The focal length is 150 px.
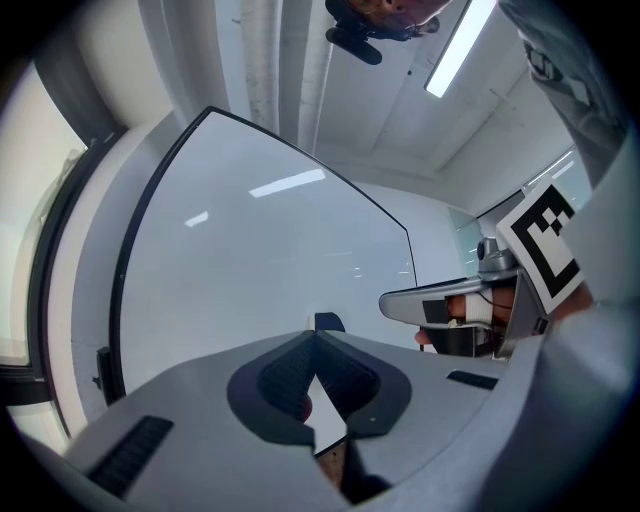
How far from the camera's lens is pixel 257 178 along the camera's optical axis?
311 mm

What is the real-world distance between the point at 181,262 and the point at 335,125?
2.287 metres

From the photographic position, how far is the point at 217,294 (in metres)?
0.213

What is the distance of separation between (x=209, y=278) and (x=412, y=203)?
203.3 cm

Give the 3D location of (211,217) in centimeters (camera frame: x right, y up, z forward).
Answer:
(-19.1, 6.9, 23.2)

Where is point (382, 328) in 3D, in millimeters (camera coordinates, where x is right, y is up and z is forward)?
(228, -261, 488)

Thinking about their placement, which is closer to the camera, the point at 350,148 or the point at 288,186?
the point at 288,186

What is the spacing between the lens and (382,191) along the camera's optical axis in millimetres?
1598

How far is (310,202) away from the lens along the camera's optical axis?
40.4 centimetres

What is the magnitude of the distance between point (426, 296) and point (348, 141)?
2.429 metres

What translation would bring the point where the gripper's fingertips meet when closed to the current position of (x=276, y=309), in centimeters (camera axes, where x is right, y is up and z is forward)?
(-8.8, -4.8, 16.1)

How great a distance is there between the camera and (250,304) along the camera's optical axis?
0.796 feet

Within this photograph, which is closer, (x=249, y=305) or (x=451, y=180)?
(x=249, y=305)

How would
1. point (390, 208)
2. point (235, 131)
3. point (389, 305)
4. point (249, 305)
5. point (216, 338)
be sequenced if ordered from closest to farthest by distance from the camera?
point (389, 305), point (216, 338), point (249, 305), point (235, 131), point (390, 208)

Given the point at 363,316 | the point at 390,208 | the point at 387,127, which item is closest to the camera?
the point at 363,316

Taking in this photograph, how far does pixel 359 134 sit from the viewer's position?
172.2 cm

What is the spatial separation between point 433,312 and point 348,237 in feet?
1.280

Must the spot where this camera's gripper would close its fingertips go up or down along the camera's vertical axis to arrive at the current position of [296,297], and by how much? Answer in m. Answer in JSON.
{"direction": "down", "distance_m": 0.033}

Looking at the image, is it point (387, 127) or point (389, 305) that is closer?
point (389, 305)

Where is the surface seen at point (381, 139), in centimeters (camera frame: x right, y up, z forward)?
(95.8, 178.9, 188.0)

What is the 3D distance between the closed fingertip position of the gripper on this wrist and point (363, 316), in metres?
0.370

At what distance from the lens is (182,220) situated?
198 millimetres

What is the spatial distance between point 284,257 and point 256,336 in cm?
16.1

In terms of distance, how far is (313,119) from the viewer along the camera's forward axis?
0.556 metres

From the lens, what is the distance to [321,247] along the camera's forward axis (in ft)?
1.269

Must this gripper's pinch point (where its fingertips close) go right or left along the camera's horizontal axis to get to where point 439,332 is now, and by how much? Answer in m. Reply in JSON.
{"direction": "right", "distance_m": 0.102}

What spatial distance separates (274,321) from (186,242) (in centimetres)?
20.5
